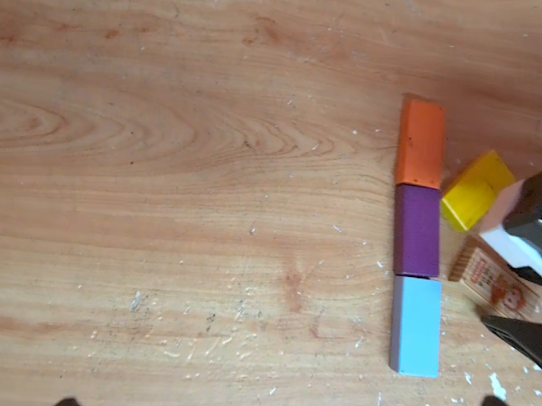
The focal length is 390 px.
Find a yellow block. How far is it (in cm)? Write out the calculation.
Location: (471, 196)
Edge pixels: (447, 220), (504, 163)
Size in the image = sqrt((504 - 447)^2 + (220 - 163)^2) = 81 px
True size ≈ 6.2 cm
Depth = focal length * true size / size in the image = 390 * 6.2 / 81 = 29.9 cm
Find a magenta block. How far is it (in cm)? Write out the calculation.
Location: (417, 200)
Edge pixels: (416, 276), (418, 186)
Size in the image = sqrt((418 - 416)^2 + (276 - 186)^2) = 90 px
True size ≈ 6.0 cm
Depth = focal length * true size / size in the image = 390 * 6.0 / 90 = 26.0 cm
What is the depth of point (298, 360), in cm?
26.1
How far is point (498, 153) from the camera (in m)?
0.314
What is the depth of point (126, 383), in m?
0.240
